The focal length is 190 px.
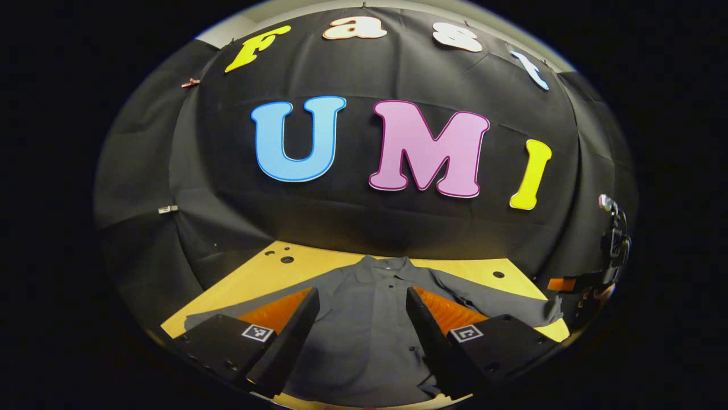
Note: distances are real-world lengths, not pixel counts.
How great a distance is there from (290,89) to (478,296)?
0.943 meters

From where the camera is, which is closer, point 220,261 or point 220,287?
point 220,287

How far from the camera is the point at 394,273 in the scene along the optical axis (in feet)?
1.981

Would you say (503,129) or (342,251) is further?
(342,251)

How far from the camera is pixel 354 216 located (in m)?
0.622

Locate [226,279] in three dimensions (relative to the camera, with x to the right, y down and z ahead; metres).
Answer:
(-0.471, 0.276, 0.448)

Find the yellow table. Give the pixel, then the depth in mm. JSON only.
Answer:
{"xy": [267, 267], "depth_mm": 572}

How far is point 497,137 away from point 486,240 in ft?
1.440

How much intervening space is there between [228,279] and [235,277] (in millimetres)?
29

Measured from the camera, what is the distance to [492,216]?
54.1 cm

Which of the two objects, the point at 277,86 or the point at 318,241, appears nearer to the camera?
the point at 277,86

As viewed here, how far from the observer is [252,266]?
1.841 feet

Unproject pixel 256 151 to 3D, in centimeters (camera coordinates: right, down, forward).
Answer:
(-37.9, -23.3, 53.9)

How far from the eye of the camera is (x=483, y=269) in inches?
23.05

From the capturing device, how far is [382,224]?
0.625m

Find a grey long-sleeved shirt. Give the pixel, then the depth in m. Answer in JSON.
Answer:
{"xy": [364, 319], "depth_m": 0.385}

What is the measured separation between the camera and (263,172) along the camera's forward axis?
0.578 meters

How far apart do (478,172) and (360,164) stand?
1.218ft

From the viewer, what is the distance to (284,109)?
47.0 centimetres
